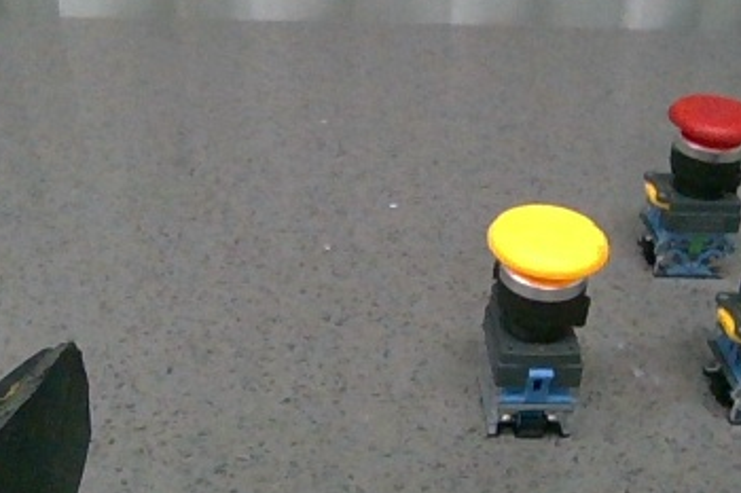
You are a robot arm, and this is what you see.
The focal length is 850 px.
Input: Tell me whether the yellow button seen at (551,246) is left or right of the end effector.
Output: right
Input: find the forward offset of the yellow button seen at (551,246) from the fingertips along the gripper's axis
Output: 14.4 cm
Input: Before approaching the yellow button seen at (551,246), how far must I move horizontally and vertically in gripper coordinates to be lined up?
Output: 5.7 cm to the right / 8.0 cm down
